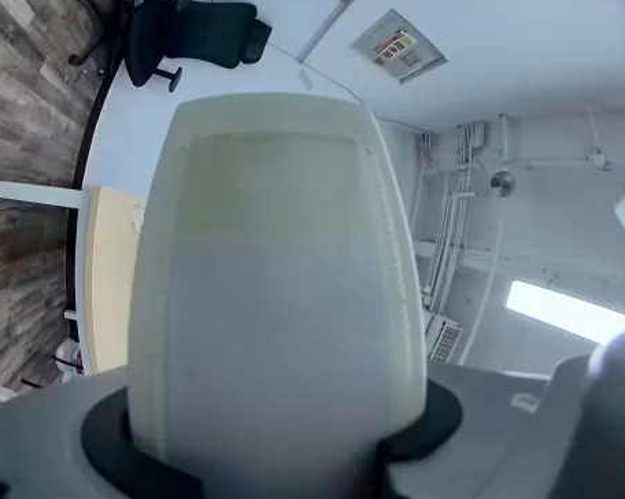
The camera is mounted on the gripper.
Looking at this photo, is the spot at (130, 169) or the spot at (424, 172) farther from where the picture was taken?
The spot at (424, 172) is more distant.
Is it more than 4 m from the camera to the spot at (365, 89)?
No
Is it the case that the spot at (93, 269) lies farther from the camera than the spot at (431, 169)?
No
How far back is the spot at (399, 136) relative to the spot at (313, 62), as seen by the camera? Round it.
Estimated 0.8 m.
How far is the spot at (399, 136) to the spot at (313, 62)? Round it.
Somewhere around 1.2 m.
